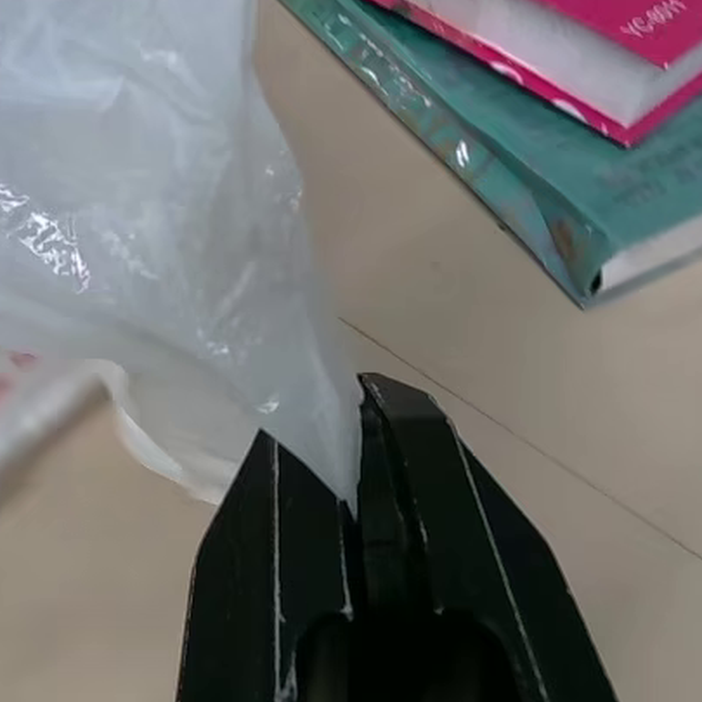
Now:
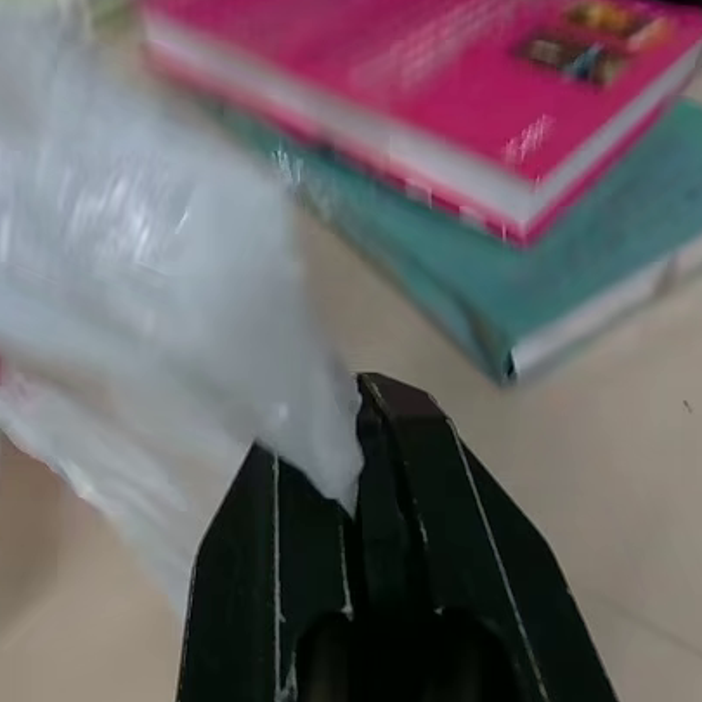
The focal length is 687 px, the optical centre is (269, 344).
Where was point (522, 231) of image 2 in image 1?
[624, 132]
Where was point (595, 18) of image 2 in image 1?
out of view
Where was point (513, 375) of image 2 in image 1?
[598, 290]
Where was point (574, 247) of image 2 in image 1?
[679, 157]
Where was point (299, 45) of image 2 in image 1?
out of view
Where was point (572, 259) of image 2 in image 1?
[677, 169]
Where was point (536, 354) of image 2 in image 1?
[624, 270]
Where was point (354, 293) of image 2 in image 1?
[415, 185]
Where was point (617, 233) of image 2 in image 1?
out of view
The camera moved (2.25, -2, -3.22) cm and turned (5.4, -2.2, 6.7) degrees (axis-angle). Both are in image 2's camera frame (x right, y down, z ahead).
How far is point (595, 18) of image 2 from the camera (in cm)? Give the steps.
In image 1: out of view, so can't triangulate
Depth by eye ≈ 30.5 cm
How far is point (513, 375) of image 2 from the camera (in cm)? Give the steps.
In image 1: (598, 290)
Lens distortion: small
With the camera's turn undone = (598, 290) rotated by (-5.4, 2.2, -6.7) degrees = (624, 314)
Parallax in x = 624 − 513 = 111 px
Pixels from centre = 624 − 269 = 355 px
Depth = (focal length × move right − pixels from centre × move ahead) / parallax = (687 × 2.25 − 355 × (-3.22)) / 111 = (1545.75 − (-1143.1)) / 111 = 2688.85 / 111 = 24.2 cm
